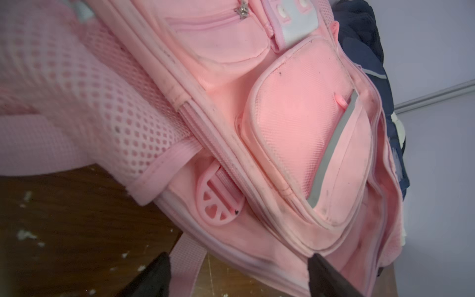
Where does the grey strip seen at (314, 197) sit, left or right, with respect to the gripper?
Right.
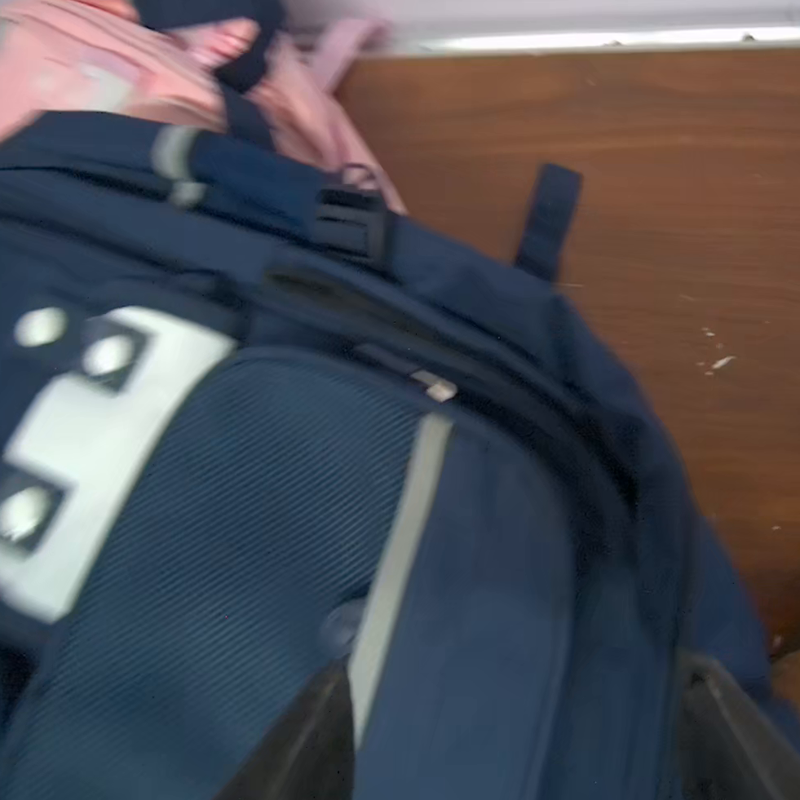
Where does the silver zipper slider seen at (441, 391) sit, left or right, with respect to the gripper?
Left.
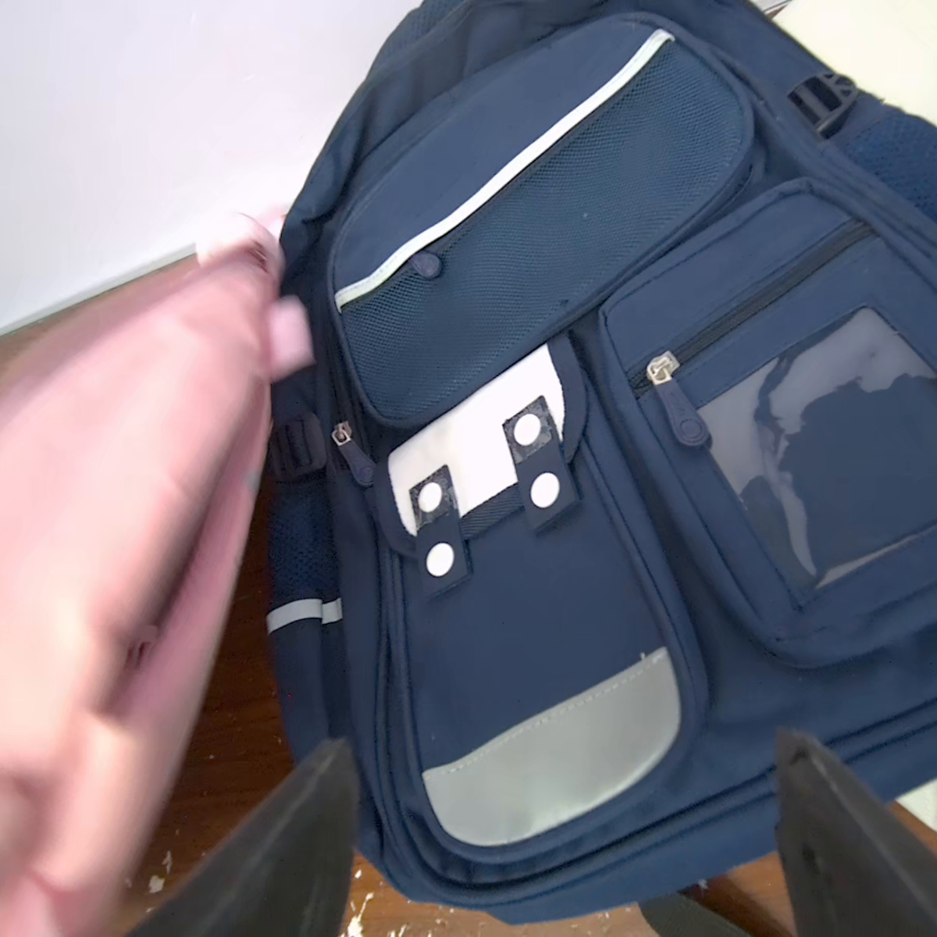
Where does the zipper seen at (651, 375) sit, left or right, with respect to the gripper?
Right.
